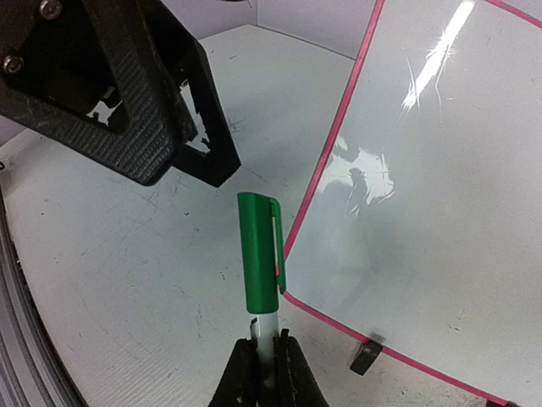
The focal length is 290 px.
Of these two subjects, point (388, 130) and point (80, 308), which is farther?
point (80, 308)

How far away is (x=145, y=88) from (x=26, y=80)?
0.050 metres

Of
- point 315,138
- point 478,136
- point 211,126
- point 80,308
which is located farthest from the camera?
point 315,138

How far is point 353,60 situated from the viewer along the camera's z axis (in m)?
0.579

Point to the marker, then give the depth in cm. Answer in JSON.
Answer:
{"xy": [258, 254], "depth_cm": 9.8}

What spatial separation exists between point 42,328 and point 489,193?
1.351 feet

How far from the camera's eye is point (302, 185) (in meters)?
0.345

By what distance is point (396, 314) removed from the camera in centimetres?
19.7

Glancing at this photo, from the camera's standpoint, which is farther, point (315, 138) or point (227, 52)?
point (227, 52)

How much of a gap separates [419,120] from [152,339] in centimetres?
27.8

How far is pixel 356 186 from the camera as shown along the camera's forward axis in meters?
0.197

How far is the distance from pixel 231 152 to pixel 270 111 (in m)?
0.332

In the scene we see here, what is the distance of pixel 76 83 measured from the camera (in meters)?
0.103

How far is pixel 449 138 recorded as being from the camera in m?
0.165

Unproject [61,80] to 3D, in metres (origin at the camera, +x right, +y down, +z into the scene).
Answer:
(-0.085, -0.052, 0.094)

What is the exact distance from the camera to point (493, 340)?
162mm

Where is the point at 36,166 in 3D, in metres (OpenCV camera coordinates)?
(-0.368, -0.062, 0.371)

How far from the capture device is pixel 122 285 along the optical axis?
262mm
